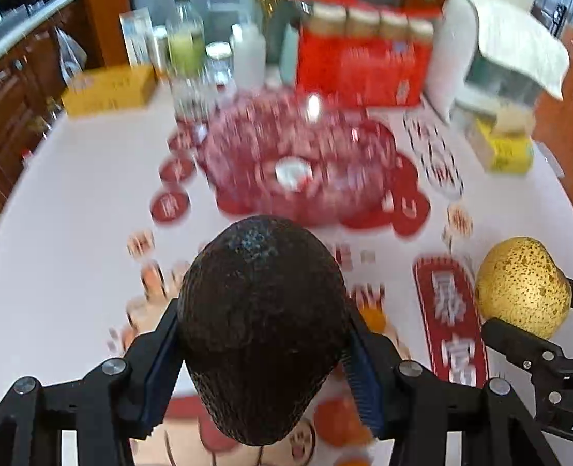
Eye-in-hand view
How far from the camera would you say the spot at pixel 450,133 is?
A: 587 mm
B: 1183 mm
A: 587 mm
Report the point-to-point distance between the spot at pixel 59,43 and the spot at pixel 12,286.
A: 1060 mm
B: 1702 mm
B: 1702 mm
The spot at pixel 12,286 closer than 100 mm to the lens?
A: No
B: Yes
A: No
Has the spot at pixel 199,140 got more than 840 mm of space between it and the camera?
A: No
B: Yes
A: No
